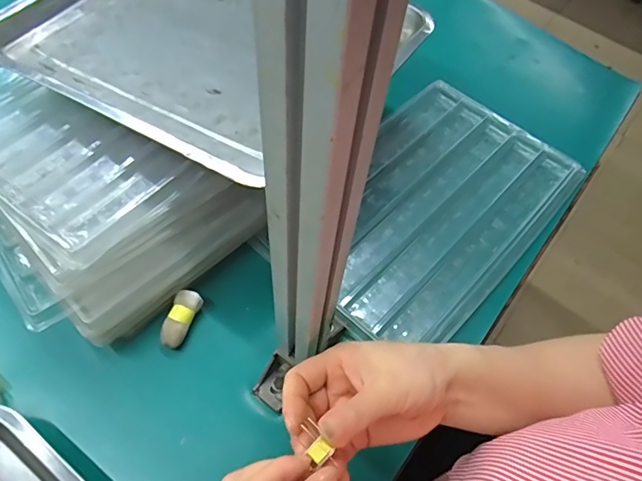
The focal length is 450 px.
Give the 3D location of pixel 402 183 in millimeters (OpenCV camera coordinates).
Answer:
(90, -62, 491)

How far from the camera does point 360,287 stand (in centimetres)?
43.8

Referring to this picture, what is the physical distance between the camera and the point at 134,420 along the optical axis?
0.370m

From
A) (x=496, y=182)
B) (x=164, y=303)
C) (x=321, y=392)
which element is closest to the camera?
(x=321, y=392)

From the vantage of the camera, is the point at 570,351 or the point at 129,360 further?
the point at 129,360

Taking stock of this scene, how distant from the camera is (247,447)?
1.201 ft

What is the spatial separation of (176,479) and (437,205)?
34.4cm

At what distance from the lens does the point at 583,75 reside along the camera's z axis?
2.080 feet

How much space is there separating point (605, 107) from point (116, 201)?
24.68 inches

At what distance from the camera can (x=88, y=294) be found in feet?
1.161

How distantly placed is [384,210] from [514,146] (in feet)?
0.628

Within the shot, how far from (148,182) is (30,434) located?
20.7 cm

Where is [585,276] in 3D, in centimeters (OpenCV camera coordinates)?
(77.3, 10.5, 131.1)

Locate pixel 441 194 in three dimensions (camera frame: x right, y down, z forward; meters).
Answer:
(0.130, -0.049, 0.481)

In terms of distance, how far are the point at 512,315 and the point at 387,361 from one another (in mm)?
1164

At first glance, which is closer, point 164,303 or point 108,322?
point 108,322

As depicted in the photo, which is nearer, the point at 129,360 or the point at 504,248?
the point at 129,360

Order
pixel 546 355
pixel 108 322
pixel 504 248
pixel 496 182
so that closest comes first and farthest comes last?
pixel 546 355
pixel 108 322
pixel 504 248
pixel 496 182

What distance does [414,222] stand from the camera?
0.463 metres

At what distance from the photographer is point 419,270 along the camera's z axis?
0.439m

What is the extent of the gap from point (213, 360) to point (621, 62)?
91.96 inches

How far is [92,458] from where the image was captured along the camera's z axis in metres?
0.349

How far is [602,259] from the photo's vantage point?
1339 mm
